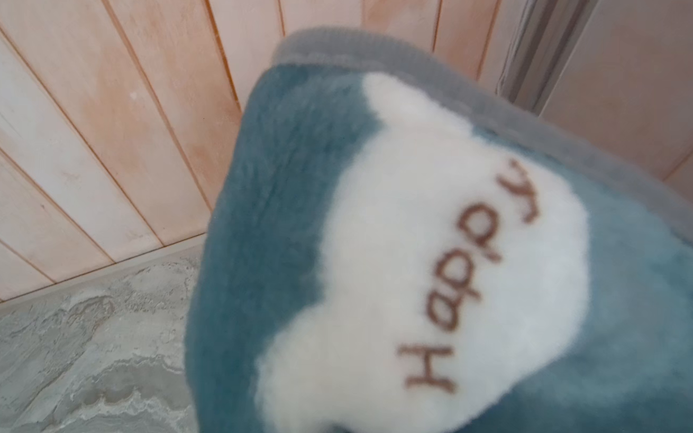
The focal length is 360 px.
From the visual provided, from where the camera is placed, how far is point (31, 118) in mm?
243

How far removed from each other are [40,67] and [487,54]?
37.4cm

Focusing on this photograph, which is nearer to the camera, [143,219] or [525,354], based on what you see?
[525,354]

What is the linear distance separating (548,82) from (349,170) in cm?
37.6

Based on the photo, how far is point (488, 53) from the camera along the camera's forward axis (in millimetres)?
354

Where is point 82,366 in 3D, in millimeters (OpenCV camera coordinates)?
(-262, 140, 309)

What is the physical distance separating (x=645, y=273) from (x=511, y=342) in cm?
3.1

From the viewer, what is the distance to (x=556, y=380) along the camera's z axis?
0.250 ft

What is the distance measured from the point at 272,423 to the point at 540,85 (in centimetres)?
40.3

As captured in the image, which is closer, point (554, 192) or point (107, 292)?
point (554, 192)

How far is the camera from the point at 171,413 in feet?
0.949

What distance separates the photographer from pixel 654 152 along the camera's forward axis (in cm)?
33.7

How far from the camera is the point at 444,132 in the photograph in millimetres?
70

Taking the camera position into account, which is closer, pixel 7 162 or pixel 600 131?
pixel 7 162

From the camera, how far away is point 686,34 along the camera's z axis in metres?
0.292

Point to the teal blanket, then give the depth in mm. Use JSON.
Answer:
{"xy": [505, 341], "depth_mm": 69}

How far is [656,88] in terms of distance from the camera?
32.0 cm

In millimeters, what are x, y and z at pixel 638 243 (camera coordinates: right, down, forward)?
(53, 5, 79)
